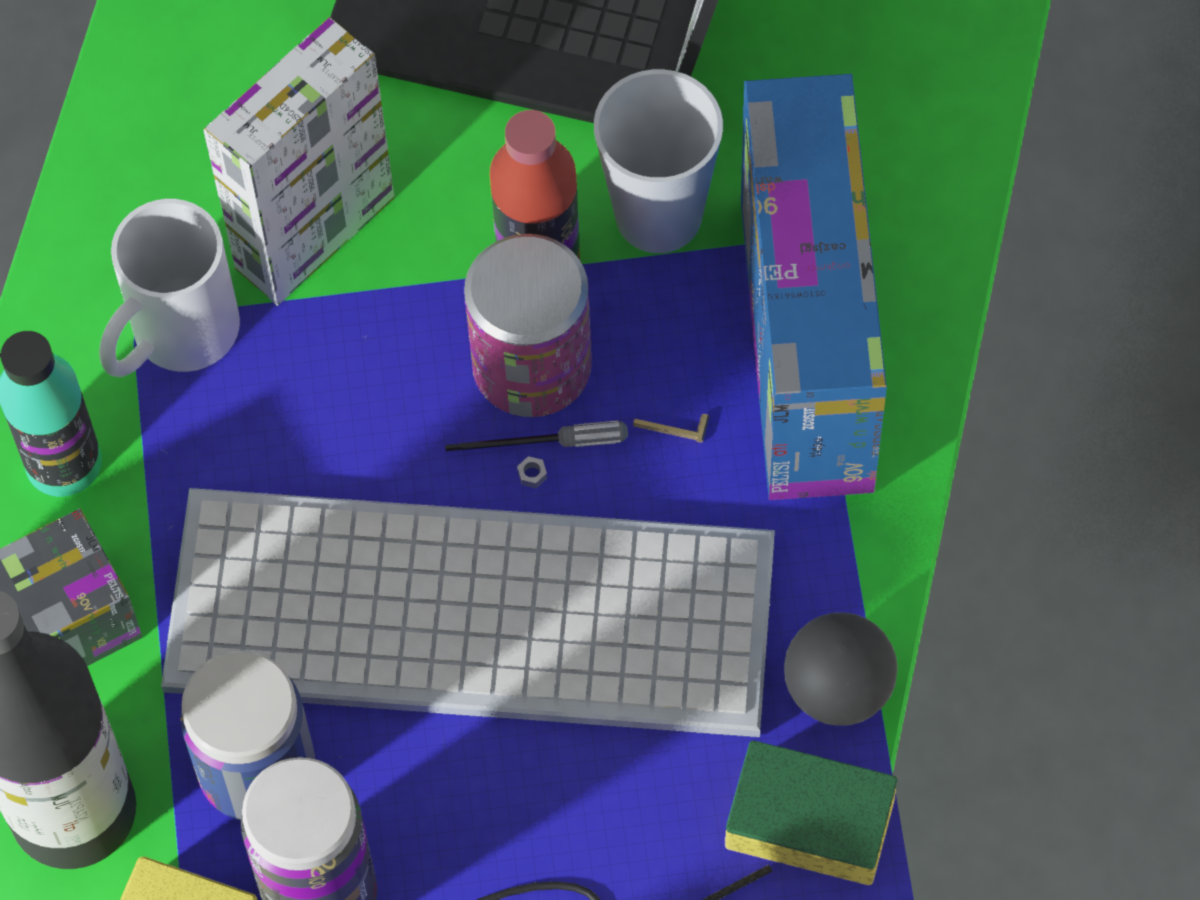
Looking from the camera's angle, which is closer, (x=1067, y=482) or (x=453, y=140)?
(x=453, y=140)

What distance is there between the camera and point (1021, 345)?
132.72 inches

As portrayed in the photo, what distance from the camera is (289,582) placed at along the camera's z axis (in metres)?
2.311

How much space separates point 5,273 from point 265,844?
141.3 centimetres

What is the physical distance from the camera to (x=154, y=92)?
247.4 cm

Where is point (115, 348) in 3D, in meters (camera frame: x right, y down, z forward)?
(-0.293, -0.061, 2.319)

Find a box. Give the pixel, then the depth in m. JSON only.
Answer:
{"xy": [811, 287], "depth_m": 2.237}

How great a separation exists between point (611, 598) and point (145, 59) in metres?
0.491

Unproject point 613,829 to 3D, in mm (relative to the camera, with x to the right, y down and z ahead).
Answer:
(8, 224, 2260)

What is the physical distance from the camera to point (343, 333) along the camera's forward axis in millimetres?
2399

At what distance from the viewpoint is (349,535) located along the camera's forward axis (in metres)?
2.325

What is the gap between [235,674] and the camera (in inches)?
86.06

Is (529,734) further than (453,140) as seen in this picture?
No

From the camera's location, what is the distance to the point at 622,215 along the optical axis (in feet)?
7.824

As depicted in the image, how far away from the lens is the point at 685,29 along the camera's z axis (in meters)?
2.473

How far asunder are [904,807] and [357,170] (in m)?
1.034

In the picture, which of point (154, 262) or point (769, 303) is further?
point (154, 262)

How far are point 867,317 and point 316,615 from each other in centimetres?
37.7

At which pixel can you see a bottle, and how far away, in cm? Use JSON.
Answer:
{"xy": [47, 416], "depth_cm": 225.8}
